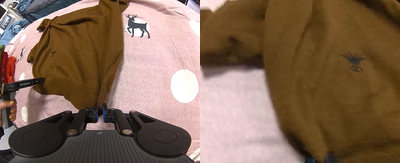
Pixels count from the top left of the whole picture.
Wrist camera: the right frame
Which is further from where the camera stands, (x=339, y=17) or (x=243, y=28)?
(x=339, y=17)

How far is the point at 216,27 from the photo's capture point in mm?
188

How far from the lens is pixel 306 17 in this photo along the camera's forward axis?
8.52 inches

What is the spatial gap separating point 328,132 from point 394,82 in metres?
0.089

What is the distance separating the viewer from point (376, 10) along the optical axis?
0.239 meters

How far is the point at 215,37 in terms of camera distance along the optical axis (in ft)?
0.607

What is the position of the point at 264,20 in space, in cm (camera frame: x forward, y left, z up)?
(20.6, 3.9, 6.6)

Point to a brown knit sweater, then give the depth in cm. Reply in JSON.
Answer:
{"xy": [370, 69], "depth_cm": 19.0}

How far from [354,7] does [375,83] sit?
0.386ft

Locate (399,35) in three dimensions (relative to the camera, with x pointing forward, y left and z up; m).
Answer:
(0.221, -0.121, 0.060)

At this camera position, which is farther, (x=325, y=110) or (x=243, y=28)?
(x=243, y=28)

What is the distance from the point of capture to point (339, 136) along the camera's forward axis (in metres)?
0.151

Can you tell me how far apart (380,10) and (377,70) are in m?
0.100

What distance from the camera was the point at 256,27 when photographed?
7.90 inches

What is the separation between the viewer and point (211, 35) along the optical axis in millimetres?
186

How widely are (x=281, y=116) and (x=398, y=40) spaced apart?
0.539 feet

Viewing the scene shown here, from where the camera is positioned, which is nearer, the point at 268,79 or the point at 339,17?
the point at 268,79

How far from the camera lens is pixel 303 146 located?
0.486 feet
